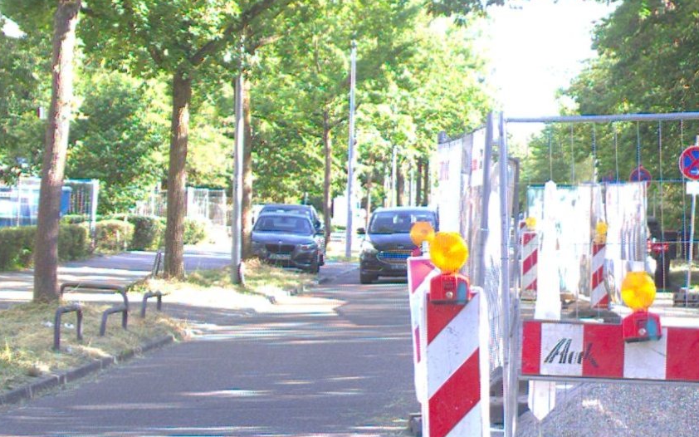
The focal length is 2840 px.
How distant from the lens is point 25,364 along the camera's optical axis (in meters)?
26.4

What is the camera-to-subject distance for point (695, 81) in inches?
2596

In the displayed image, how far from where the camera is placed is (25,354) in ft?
87.7

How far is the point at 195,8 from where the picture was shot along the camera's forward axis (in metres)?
47.0

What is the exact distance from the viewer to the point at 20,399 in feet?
76.0

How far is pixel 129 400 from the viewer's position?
24161 mm

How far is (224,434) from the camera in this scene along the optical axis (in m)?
20.3

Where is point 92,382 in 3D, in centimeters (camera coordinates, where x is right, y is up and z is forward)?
(-237, -150, 2635)

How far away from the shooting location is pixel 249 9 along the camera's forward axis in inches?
1896

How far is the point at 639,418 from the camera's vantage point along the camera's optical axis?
18.3m
